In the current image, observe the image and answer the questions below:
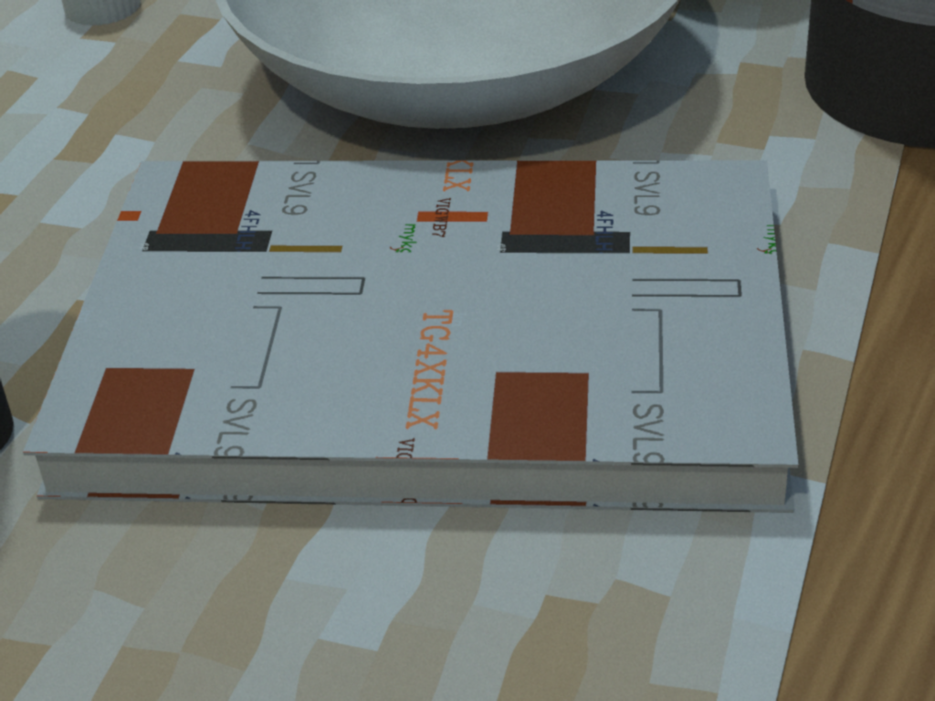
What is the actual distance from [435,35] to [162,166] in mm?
117

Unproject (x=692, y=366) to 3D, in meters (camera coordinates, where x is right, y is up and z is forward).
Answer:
(0.054, -0.004, 0.396)

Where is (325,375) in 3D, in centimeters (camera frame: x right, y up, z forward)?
(-3.4, -0.6, 40.1)

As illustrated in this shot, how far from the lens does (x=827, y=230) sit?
46.0 cm

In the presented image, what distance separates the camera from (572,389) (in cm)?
39.2

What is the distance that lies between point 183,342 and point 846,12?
0.700 feet

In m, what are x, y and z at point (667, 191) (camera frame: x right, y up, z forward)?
(0.054, 0.043, 0.452)

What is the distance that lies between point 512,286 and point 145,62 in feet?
0.626

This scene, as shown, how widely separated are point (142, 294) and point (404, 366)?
76mm

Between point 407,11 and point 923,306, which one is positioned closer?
point 923,306

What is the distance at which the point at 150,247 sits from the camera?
0.445 m

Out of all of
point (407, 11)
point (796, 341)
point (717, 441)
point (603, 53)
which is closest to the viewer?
point (717, 441)

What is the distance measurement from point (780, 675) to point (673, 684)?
0.022m

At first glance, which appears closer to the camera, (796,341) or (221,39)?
(796,341)

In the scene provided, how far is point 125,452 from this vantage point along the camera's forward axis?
38.4 cm

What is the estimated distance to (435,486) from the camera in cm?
38.5

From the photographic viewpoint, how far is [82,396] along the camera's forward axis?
0.400m

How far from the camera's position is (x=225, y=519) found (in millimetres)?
387

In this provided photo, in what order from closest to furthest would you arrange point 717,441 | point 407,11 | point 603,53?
1. point 717,441
2. point 603,53
3. point 407,11

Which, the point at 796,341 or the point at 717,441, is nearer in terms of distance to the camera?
the point at 717,441

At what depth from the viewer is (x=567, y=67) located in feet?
1.519

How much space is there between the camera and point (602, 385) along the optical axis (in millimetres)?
393

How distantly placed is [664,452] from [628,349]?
0.037 meters
